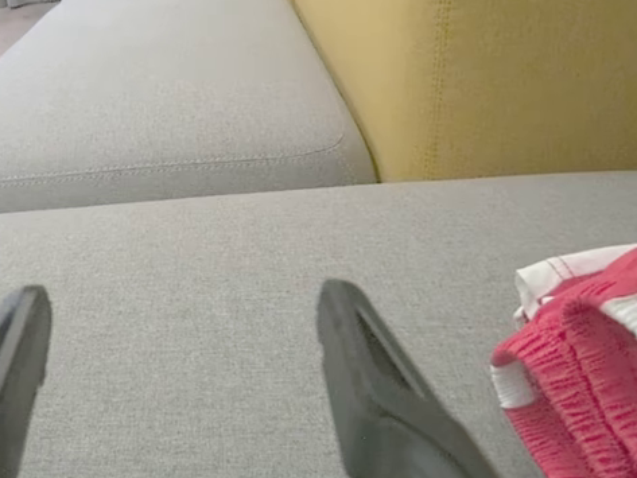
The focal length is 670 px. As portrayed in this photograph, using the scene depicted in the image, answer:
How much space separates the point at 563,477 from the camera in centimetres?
25.0

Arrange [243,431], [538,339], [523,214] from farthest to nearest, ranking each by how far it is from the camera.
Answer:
1. [523,214]
2. [243,431]
3. [538,339]

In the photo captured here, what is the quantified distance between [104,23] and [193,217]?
2.573 ft

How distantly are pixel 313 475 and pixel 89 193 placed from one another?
476 mm

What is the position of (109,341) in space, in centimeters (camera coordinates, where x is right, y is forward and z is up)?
(-11.1, 34.1, -5.5)

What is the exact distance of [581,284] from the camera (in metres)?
0.265

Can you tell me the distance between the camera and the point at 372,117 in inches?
29.99

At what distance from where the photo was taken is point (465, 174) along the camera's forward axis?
66.7cm

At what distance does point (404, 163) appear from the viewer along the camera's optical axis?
0.703 m

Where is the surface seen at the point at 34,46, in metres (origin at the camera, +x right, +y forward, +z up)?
(-0.466, 1.035, 0.323)

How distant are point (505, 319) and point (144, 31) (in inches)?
34.58

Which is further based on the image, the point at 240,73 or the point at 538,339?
the point at 240,73

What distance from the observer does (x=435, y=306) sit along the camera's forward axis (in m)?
0.376

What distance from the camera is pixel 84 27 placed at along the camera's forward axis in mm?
1115

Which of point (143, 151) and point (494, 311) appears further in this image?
point (143, 151)

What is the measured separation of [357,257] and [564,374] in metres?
0.181

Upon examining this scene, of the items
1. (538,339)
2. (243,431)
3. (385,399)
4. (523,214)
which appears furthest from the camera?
(523,214)

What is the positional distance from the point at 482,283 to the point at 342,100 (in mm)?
491

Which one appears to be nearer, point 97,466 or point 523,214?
point 97,466

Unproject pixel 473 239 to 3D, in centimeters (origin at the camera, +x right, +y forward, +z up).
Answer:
(9.4, 44.5, 0.0)

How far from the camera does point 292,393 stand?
0.312m

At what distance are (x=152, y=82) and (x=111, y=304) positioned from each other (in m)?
0.503

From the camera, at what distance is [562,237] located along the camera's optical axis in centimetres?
44.7
